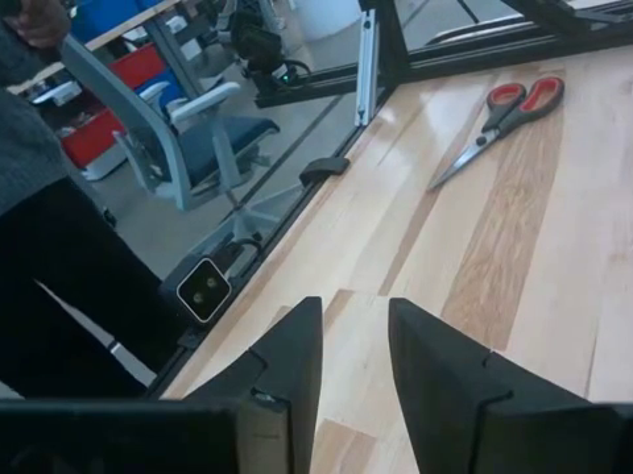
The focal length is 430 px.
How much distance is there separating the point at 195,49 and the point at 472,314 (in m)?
4.24

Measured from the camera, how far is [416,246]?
34.7 cm

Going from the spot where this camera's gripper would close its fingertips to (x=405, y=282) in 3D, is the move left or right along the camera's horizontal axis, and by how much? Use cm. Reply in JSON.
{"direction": "right", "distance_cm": 5.7}

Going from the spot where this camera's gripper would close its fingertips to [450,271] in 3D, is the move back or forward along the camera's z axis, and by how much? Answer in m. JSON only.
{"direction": "forward", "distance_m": 0.204}

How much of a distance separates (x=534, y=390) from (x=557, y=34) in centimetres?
55.0

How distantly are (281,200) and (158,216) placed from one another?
3.366 ft

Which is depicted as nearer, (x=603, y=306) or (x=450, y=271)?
(x=603, y=306)

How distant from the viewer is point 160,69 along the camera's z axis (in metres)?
3.13

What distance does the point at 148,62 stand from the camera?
3.06m

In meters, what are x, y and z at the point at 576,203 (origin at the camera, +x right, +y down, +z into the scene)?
(0.193, -0.025, 0.315)

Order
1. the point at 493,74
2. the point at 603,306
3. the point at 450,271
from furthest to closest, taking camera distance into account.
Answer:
the point at 493,74 > the point at 450,271 > the point at 603,306

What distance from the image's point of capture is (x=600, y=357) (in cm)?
22.6

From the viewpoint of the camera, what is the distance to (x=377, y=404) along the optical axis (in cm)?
25.6

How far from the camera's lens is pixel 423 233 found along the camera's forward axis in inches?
14.02

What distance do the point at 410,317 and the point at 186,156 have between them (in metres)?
1.53

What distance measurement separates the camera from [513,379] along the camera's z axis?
0.212ft

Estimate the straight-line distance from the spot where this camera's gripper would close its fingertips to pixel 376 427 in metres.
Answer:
0.17

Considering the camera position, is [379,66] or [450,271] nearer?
[450,271]

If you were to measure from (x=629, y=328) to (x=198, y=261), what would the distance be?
11.93 inches

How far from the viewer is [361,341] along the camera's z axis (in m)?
0.30

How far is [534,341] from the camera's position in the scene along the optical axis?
0.811 ft

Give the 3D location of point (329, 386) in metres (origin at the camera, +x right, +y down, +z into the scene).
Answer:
(0.008, 0.098, 0.279)

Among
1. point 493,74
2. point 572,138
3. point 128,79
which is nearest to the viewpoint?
point 572,138

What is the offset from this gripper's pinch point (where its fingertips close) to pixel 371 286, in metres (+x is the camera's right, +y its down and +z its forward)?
(0.033, 0.020, 0.225)

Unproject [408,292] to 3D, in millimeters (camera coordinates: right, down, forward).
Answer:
(67, 41, 314)

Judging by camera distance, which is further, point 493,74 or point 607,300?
point 493,74

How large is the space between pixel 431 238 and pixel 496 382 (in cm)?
29.2
